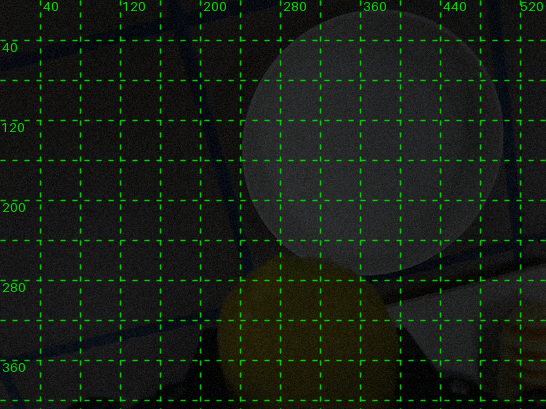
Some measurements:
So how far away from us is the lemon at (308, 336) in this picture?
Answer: About 5.1in.
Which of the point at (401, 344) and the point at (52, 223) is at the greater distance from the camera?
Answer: The point at (52, 223).
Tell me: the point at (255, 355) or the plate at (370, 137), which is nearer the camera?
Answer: The point at (255, 355).
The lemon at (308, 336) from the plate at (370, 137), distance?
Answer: About 8.8in.
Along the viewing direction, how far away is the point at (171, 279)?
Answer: About 13.5in.
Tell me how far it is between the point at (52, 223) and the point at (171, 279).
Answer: About 4.2in.
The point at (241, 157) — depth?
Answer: About 12.6in.
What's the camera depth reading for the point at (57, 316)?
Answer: About 13.5in.
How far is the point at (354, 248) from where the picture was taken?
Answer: About 13.2in.
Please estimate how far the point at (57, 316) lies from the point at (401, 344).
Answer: About 12.4in.
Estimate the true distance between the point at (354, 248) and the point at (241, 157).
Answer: About 4.8in.
